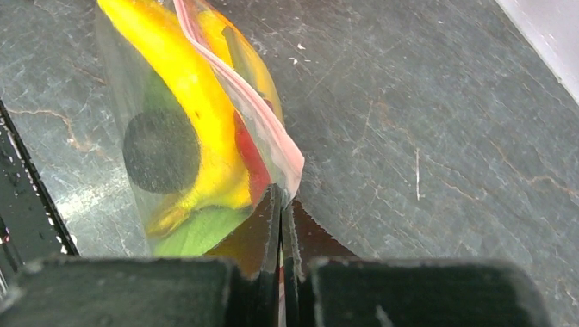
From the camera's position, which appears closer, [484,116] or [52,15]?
[52,15]

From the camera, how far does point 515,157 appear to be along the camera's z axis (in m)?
0.53

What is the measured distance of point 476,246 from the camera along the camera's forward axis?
18.89 inches

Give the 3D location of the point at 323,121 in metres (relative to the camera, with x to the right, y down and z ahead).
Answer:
(0.044, -0.054, 0.481)

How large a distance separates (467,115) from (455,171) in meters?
0.09

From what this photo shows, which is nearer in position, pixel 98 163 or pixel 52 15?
pixel 98 163

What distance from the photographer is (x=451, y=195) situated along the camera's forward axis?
1.611 ft

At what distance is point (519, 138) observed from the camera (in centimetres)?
53.9

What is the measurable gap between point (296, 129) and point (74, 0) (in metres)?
0.32

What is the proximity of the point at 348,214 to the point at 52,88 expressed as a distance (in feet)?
1.24

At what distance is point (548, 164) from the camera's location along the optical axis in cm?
53.7

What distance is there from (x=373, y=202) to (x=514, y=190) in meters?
0.21

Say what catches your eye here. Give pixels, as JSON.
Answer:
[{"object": "zip-top bag", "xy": [115, 88]}]

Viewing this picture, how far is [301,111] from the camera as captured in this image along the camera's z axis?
0.48 meters

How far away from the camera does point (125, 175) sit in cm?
41.4

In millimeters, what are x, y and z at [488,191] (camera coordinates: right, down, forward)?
(268, 38, 504)

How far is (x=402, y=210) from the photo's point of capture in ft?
1.55

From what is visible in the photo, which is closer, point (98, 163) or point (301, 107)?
point (98, 163)
